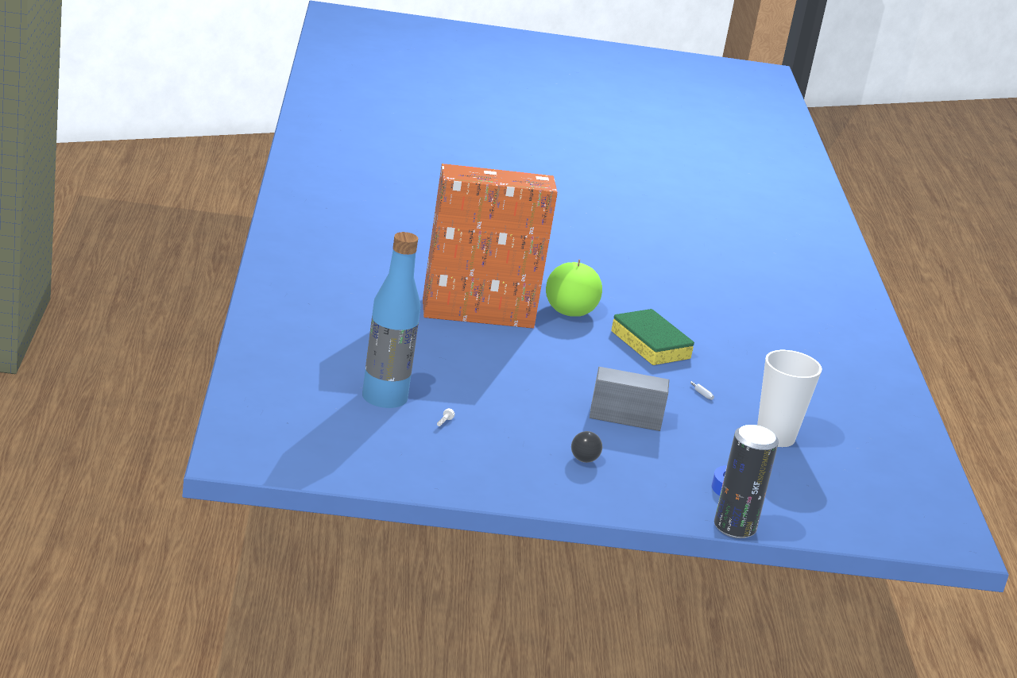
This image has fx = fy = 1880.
**Question:** 6 m: is the bottle located at (393,329) farther than that from the camera? Yes or no?
**Answer:** No

**Question:** is the spot at (676,165) nearer to camera compared to the block located at (629,398)
Yes or no?
**Answer:** No

**Question:** which one closer to camera, the spot at (634,657) or the spot at (665,503)?
**Answer:** spot at (665,503)

**Question:** From this vantage point, how far off is the can located at (746,481)? (in m) Just the number.
**Answer:** 2.24

**Question:** What is the depth value of the spot at (406,396)? (in m) Just the number.
**Answer:** 2.45

**Question:** In this picture, how far from the camera is the cup located at (786,393)? (in m) Just the number.
**Answer:** 2.45

**Question:** The spot at (748,426): less than 5 m from camera? Yes or no?
**Answer:** Yes

**Question:** Estimate the true distance between the block located at (629,398) and the can located at (746,481). (in m) Just the number.
**Answer:** 0.27

